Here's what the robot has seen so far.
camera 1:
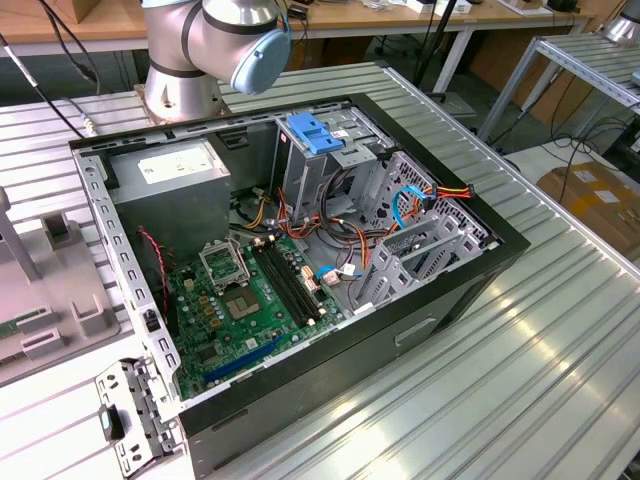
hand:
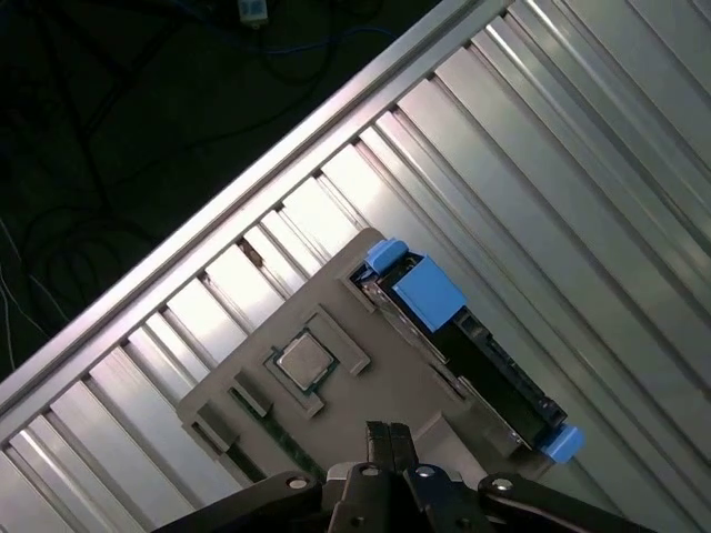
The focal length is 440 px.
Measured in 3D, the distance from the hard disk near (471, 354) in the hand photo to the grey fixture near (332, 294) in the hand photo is 162 mm.
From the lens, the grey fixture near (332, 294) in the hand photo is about 336 mm away.
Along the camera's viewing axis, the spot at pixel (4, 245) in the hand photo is 1151 mm out.
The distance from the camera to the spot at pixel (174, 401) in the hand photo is 340 mm.
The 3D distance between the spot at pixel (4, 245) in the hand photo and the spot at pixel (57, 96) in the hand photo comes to 420 mm.
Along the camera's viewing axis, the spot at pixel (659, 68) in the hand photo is 354 mm out.
